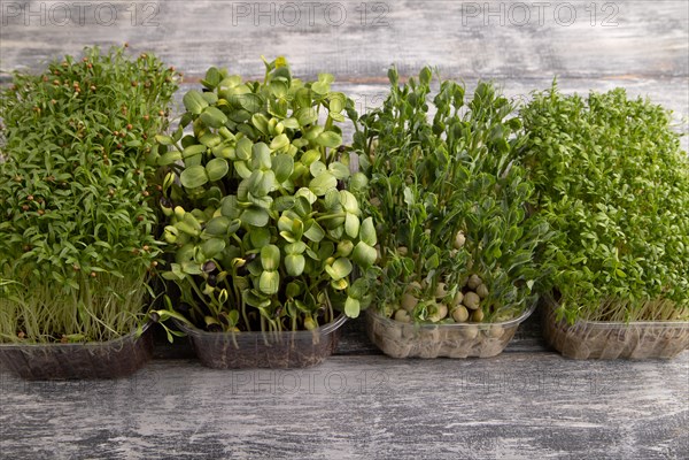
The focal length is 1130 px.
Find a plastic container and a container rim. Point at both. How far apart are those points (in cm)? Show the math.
Plastic container: pixel (264, 346), depth ≈ 73.3 cm
Container rim: pixel (262, 334), depth ≈ 72.2 cm
Offset in the image plane ≈ 0.9 cm
Depth offset = 73.3 − 72.2 = 1.1 cm
Distance = √(offset in the image plane² + depth offset²) = √(0.9² + 1.1²) = 1.4 cm
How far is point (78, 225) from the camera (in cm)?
68.1
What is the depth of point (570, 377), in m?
0.757
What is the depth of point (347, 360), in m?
0.769
